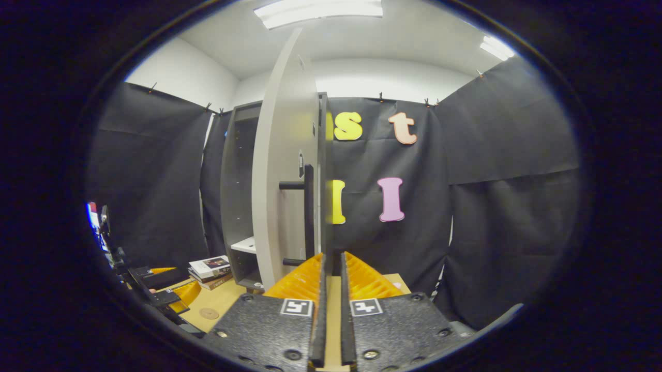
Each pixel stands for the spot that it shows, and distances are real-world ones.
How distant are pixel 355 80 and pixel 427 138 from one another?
745 mm

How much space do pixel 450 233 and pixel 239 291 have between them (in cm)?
117.3

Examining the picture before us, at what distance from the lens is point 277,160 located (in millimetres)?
148

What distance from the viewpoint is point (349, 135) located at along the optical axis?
0.953m

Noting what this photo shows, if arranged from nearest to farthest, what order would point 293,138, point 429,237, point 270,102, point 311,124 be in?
1. point 270,102
2. point 293,138
3. point 311,124
4. point 429,237

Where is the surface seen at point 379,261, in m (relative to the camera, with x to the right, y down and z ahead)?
(0.283, 0.480, 0.867)

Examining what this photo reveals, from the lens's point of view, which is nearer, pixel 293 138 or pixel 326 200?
pixel 293 138

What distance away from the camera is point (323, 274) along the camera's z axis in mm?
105

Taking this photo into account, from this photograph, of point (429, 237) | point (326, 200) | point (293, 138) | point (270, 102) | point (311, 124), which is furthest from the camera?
point (429, 237)

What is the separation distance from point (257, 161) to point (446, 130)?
1123 mm

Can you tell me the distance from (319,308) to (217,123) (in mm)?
1121

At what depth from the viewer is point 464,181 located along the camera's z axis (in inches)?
27.92

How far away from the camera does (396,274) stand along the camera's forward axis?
745 mm

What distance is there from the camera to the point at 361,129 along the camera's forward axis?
0.948 metres

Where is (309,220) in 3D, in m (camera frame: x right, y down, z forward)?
(-0.021, 0.032, 0.148)

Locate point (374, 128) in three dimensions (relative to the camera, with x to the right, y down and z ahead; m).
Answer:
(0.264, -0.441, 0.948)

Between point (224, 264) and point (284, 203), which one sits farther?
point (224, 264)

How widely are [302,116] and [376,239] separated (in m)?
0.841

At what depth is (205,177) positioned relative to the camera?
0.895 meters

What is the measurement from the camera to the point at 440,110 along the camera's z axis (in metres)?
0.820

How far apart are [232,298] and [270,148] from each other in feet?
2.270

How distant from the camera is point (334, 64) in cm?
105.1

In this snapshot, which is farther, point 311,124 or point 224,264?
point 224,264
